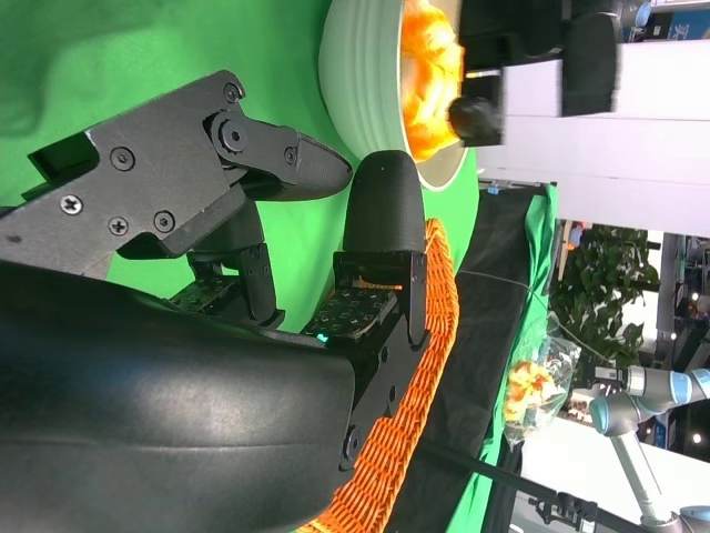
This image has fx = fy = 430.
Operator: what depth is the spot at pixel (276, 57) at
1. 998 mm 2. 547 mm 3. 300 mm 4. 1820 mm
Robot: 3
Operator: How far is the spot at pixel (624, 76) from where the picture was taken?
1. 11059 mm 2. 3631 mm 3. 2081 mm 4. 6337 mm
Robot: 3
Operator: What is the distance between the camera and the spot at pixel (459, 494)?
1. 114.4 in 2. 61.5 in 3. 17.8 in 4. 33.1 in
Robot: 4
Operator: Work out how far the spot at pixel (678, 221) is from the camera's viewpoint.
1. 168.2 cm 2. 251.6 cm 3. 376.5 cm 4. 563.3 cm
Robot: 2
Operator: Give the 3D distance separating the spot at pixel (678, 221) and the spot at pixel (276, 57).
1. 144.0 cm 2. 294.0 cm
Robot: 2
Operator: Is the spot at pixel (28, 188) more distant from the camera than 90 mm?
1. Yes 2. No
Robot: 1
